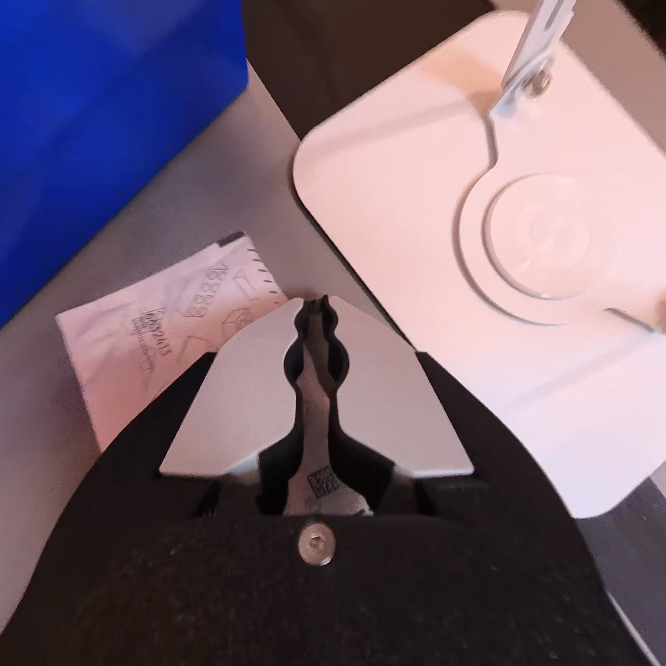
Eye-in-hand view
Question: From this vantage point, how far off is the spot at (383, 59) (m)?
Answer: Somewhere near 0.169 metres.

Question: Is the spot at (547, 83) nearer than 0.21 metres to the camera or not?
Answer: yep

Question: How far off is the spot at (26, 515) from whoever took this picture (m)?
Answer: Maybe 0.136 metres.

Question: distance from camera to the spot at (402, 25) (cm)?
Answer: Roughly 17.2 centimetres from the viewpoint.

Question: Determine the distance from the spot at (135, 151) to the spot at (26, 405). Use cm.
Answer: approx 12.6 centimetres

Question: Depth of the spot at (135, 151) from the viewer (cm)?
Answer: 13.3 centimetres or so.

